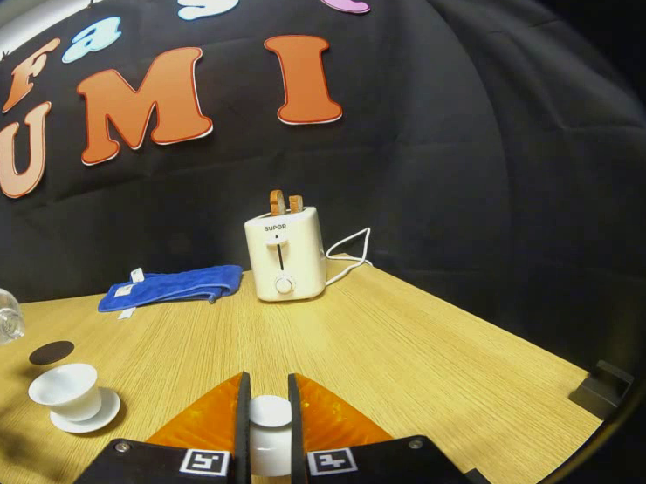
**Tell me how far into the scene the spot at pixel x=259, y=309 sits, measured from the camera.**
49.7 cm.

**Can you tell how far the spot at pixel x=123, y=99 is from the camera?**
53.0 cm.

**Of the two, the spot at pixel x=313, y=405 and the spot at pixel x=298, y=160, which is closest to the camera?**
The spot at pixel x=313, y=405.

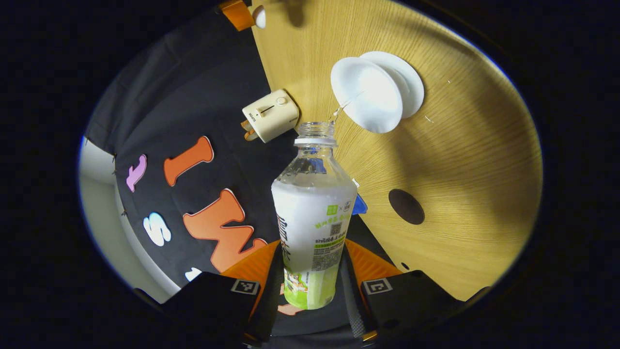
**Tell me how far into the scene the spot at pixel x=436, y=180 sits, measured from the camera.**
17.4 cm.

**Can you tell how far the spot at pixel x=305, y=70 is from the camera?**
27.8 cm.

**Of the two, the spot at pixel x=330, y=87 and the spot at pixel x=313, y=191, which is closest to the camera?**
The spot at pixel x=313, y=191.

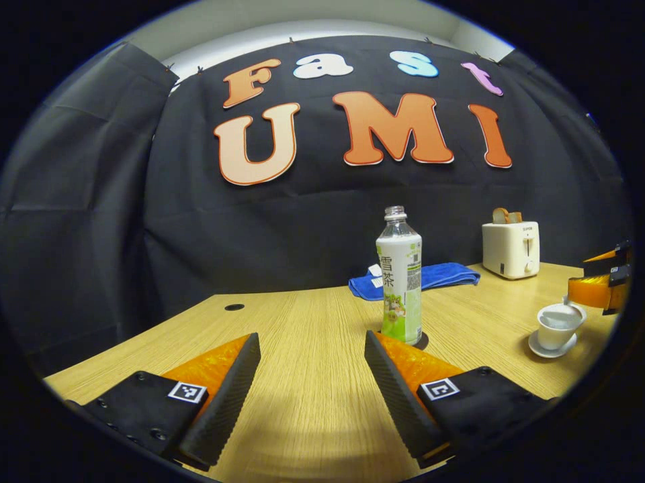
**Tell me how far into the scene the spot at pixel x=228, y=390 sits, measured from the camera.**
7.2 cm.

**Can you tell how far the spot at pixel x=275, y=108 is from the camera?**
65.6 cm.

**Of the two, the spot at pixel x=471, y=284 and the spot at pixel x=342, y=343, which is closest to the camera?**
The spot at pixel x=342, y=343.

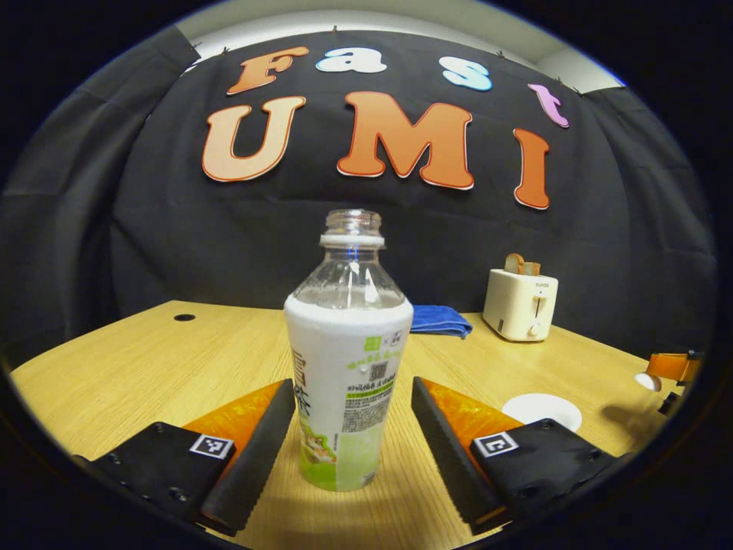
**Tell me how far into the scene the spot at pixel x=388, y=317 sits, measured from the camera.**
10.2 cm.

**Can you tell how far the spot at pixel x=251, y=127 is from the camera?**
57.1 cm.

